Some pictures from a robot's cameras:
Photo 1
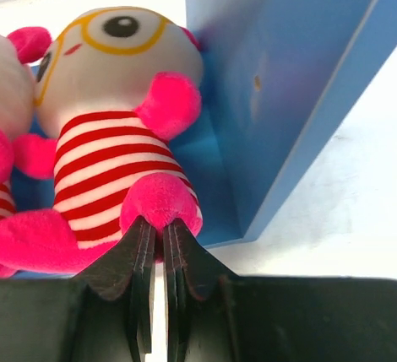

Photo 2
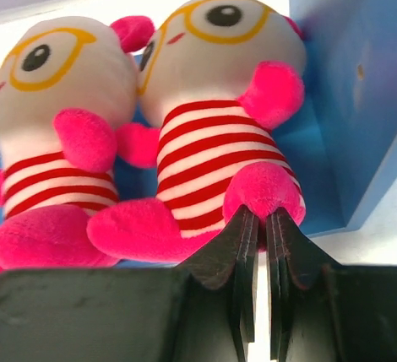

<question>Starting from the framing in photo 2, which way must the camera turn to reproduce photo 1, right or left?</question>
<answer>Right</answer>
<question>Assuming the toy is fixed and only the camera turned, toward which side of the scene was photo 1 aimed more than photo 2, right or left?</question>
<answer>Right</answer>
